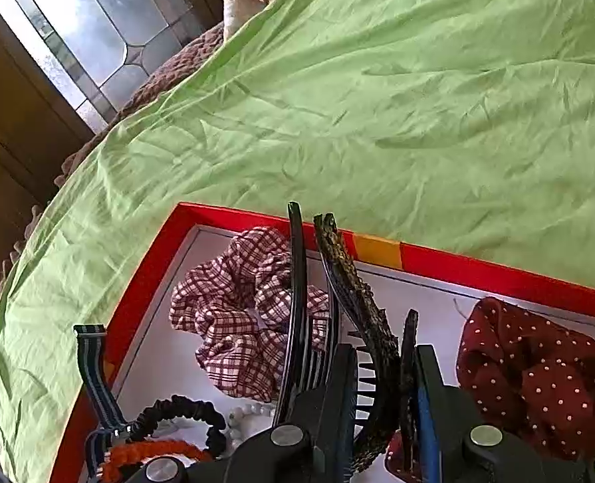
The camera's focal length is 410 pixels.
the spot at <587, 84> vs the spot at <223, 115> nearer: spot at <587, 84>
the spot at <199, 161> depth from viewpoint (centimetres): 33
distance from the spot at <199, 161> to the spot at <189, 354> (centimetres): 17
the spot at <189, 354> depth from viewpoint (centimetres): 23
camera depth of the spot at <524, 321> (centimetres): 15
the spot at <419, 404> observed depth (centimetres): 9
camera range to the spot at <189, 169> (centimetres): 33
3D distance between the spot at <419, 404> and the spot at <223, 115> (centimetres): 34
